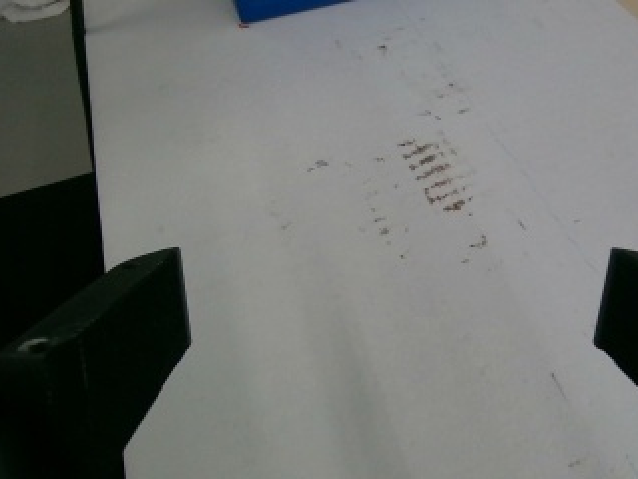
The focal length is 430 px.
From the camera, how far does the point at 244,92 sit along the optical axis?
37.5cm

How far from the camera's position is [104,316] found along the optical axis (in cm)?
7.1

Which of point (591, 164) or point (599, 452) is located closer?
point (599, 452)

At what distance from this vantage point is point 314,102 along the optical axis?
1.189 ft

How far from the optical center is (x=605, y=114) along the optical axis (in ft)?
1.091

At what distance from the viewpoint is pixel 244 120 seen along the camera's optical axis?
0.358 m

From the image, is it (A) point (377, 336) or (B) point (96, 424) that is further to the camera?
(A) point (377, 336)

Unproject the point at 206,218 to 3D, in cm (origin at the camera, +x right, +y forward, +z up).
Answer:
(-7.9, 31.4, 1.5)

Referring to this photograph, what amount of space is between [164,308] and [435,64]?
358 millimetres

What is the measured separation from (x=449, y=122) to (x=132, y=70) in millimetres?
283

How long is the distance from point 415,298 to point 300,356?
8.0cm

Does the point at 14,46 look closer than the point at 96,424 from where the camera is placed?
No

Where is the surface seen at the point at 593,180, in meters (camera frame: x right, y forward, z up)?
(0.201, 0.302, 0.043)

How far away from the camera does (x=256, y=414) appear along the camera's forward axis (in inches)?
9.65

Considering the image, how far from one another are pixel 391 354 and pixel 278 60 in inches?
10.95

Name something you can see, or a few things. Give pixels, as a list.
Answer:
- box (286, 6)

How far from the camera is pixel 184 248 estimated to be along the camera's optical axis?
0.994ft

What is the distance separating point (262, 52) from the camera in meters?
0.399
